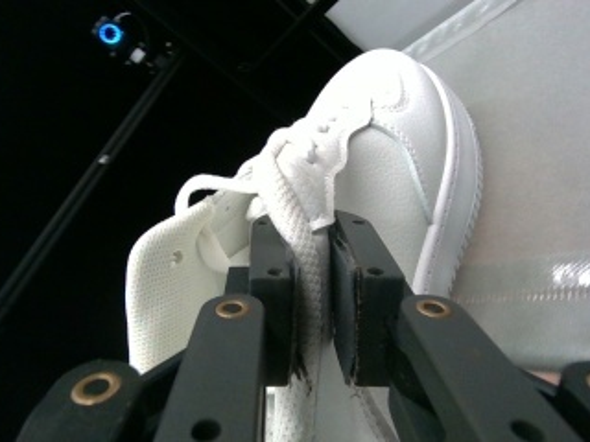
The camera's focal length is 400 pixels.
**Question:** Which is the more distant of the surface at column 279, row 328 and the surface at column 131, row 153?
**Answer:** the surface at column 131, row 153

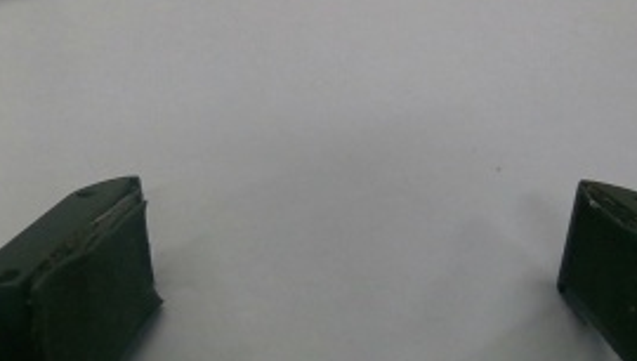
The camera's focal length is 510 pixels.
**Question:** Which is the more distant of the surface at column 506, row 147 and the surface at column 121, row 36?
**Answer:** the surface at column 121, row 36

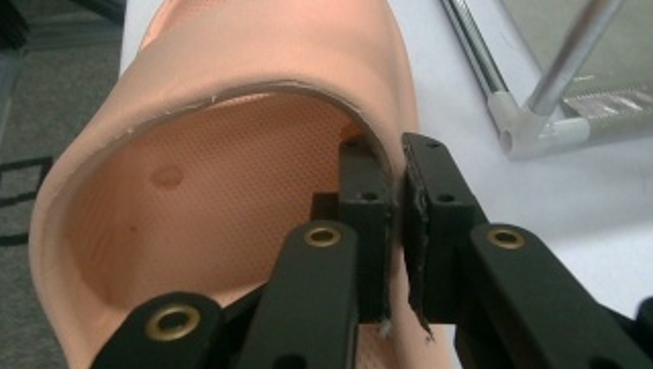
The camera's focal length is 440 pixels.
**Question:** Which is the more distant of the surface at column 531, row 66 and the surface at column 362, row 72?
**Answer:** the surface at column 531, row 66

